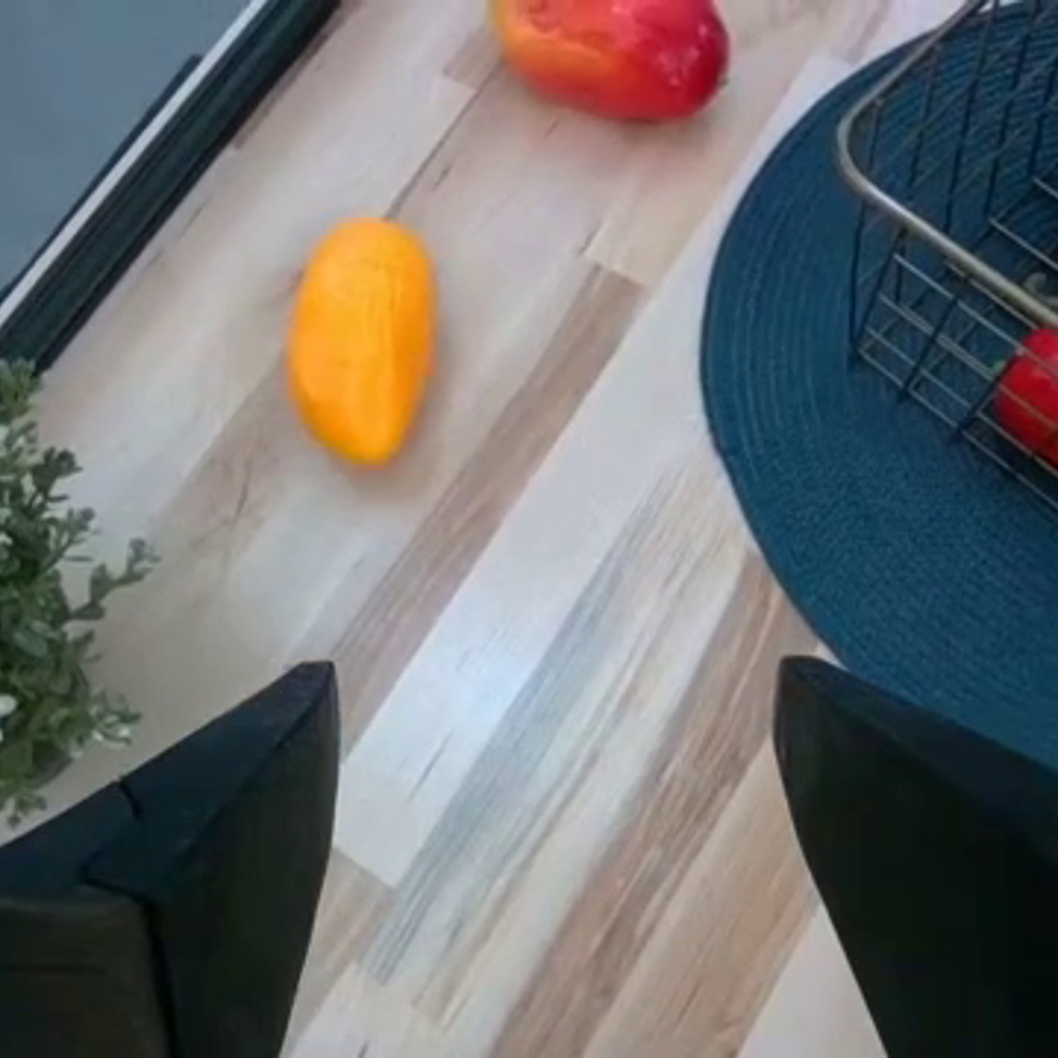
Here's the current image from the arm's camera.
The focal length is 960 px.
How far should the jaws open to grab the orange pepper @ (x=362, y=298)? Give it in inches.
2.3 in
